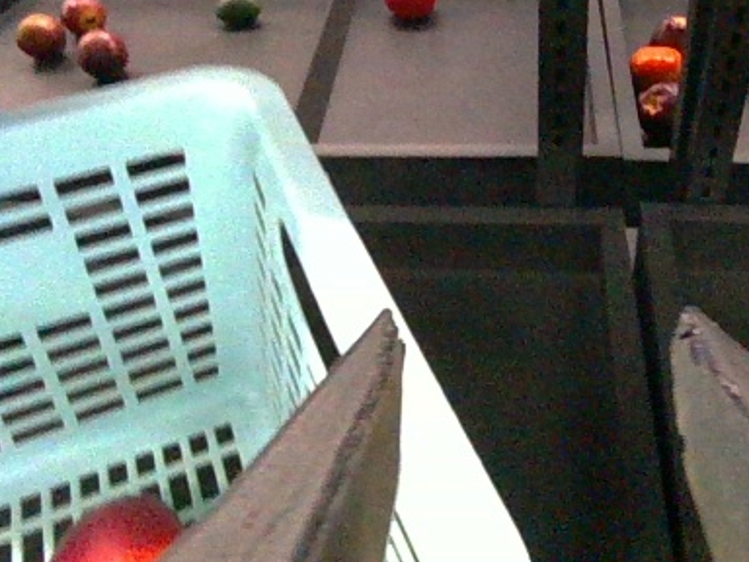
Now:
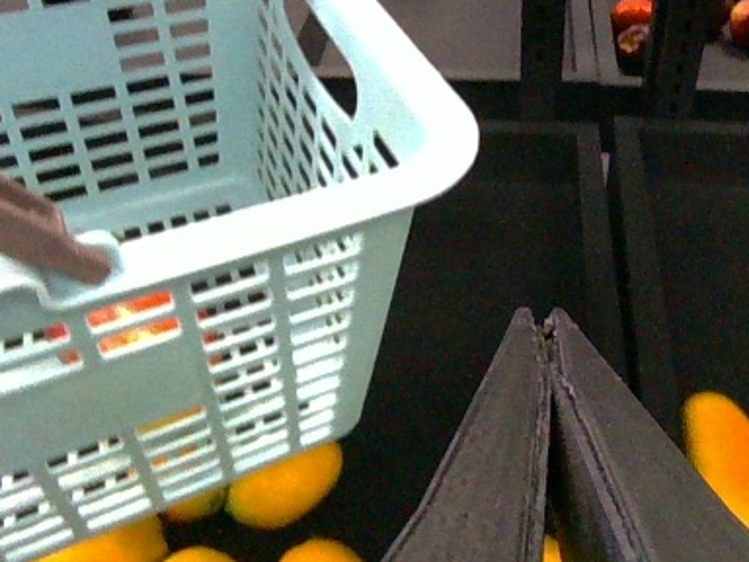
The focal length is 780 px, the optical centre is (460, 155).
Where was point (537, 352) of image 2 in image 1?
on the gripper
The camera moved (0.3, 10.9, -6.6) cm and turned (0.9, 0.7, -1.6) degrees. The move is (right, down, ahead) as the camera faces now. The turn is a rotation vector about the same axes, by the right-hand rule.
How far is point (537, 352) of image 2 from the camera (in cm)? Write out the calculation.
Match in image 1: it moves with the camera, so can't triangulate
Depth by eye ≈ 9.1 cm
